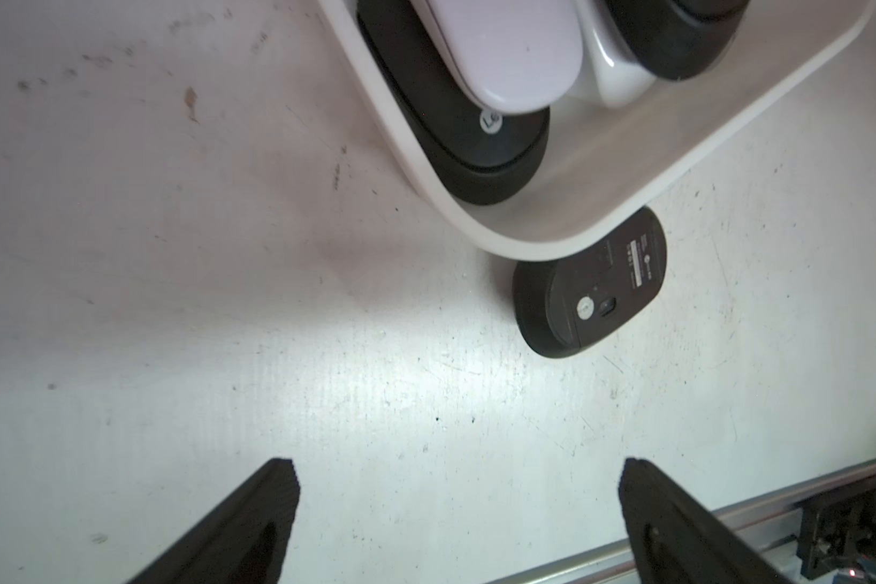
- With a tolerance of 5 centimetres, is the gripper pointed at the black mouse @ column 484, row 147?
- No.
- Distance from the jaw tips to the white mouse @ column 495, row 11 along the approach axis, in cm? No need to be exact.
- In the gripper's forward direction, the gap from the tips to the white mouse @ column 495, row 11 measures 8 centimetres.
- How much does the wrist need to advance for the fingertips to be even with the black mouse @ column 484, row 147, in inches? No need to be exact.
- The gripper's remaining advance to be level with the black mouse @ column 484, row 147 is 3 inches.
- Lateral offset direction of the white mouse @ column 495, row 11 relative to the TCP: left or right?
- Relative to the gripper, the white mouse @ column 495, row 11 is on the right.
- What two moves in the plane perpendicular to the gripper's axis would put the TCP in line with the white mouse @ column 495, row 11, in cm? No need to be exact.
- Aligning the claw with the white mouse @ column 495, row 11 in the tool frame takes 1 centimetre right and 11 centimetres up.
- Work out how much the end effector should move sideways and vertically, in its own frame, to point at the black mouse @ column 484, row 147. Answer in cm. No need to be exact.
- Aligning the claw with the black mouse @ column 484, row 147 in the gripper frame takes 1 centimetre to the right and 7 centimetres up.
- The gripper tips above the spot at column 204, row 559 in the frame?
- Yes.
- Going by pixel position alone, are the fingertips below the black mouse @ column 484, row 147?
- Yes.
